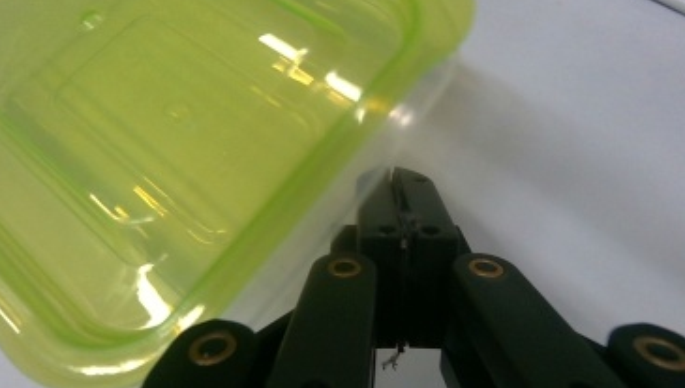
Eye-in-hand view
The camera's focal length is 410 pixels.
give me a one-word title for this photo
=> gripper
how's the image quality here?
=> a bit soft and grainy
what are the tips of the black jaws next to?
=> they're right next to the side of a clear plastic container with a green lid.
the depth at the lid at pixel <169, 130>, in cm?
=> 13.1 centimetres.
